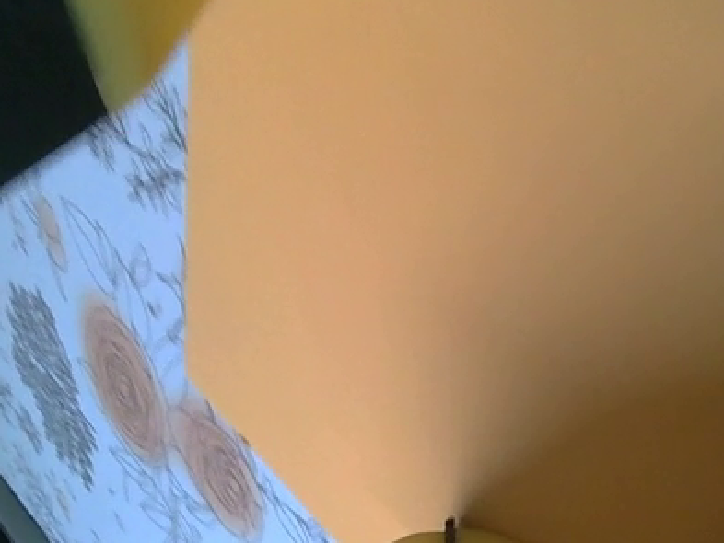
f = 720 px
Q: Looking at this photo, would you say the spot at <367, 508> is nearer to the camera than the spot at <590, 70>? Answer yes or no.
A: no
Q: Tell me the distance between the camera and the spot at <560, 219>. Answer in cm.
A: about 6.7 centimetres
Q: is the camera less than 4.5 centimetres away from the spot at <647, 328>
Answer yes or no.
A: no
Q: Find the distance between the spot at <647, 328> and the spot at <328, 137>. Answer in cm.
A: about 4.6 centimetres
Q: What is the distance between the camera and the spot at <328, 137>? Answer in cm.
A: about 9.1 centimetres
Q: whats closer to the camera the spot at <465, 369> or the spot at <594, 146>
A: the spot at <594, 146>
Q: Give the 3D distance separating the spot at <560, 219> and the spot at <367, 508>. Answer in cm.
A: about 5.9 centimetres
